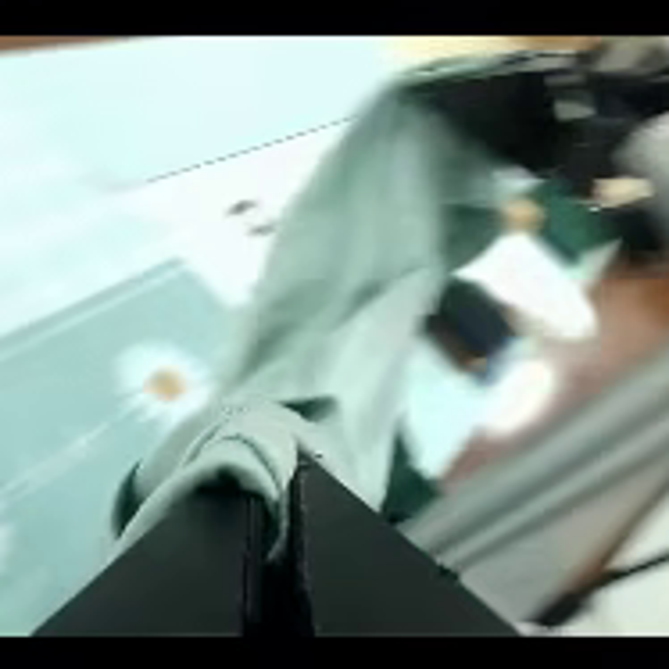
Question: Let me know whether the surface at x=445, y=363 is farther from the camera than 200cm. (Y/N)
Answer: N.

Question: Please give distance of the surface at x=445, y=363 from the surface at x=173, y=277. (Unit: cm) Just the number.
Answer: 44.5

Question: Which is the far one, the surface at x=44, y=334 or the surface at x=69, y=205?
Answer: surface at x=69, y=205

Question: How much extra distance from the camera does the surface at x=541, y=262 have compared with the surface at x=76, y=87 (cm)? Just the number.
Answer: 44.3

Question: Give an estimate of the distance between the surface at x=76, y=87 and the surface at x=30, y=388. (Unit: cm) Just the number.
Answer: 53.9

